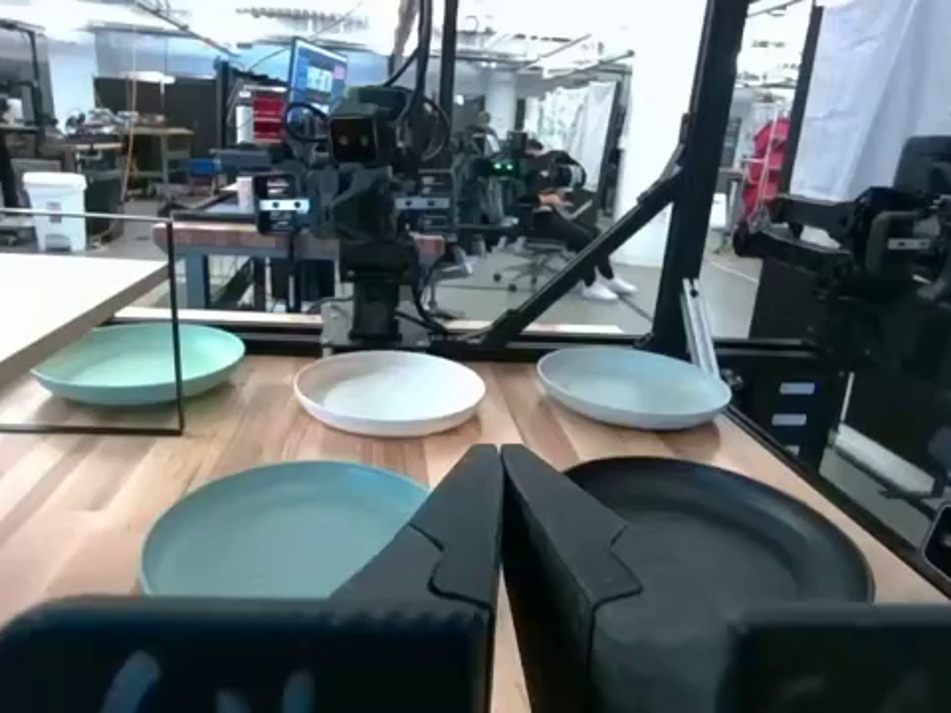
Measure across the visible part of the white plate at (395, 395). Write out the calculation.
Real span ≈ 18.3 cm
Opposite edges: (296, 394), (484, 394)
Span in the image = 484 − 296 = 188 px
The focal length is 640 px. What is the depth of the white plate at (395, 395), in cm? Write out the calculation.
Depth = focal length × real span / span in the image = 640 × 18.3 / 188 = 62.3 cm
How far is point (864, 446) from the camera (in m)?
2.70
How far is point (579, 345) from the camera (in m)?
0.83
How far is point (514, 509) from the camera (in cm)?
8.5
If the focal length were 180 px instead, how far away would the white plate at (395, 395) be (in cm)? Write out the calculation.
Depth = focal length × real span / span in the image = 180 × 18.3 / 188 = 17.5 cm
